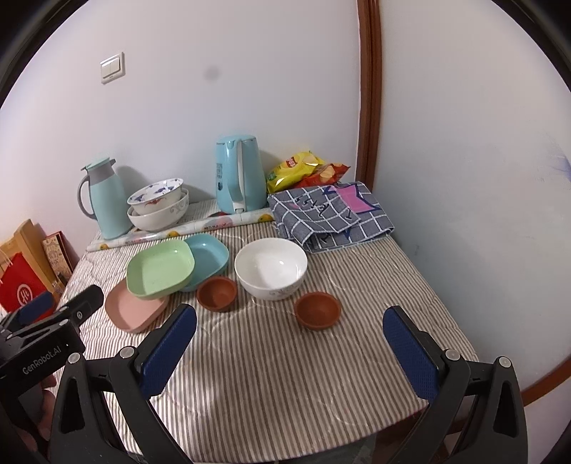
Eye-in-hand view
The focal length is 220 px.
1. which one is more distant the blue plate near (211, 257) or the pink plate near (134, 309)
the blue plate
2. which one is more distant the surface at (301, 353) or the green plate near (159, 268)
the green plate near (159, 268)
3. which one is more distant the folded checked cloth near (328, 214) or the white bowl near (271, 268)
the folded checked cloth
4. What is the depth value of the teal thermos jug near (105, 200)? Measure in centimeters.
45.8cm
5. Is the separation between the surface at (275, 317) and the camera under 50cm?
yes
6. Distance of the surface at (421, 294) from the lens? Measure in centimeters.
36.4cm
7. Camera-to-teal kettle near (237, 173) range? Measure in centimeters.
46.6cm
